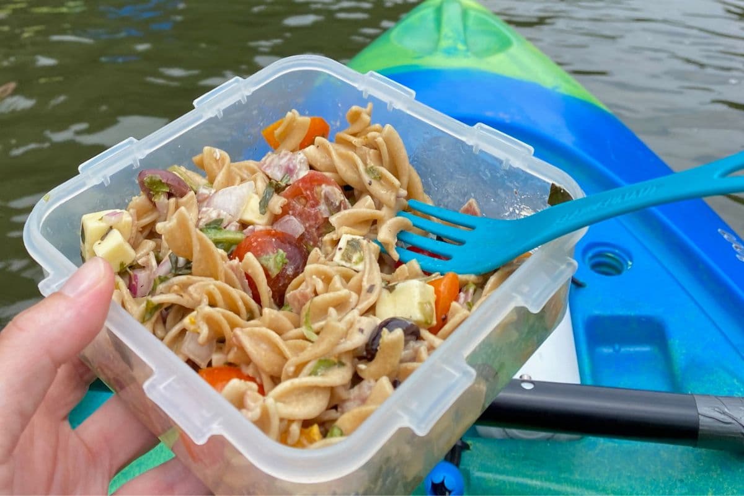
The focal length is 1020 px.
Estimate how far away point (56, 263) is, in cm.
33.3
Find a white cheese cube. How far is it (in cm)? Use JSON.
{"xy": [408, 302], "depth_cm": 33.2}
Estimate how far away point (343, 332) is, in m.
0.31
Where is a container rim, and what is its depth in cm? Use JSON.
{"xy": [416, 380], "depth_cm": 29.8}
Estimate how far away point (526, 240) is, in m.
0.33
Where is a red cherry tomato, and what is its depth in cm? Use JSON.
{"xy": [313, 205], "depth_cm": 37.4}
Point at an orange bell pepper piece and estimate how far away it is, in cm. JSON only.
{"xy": [305, 141], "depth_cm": 40.7}
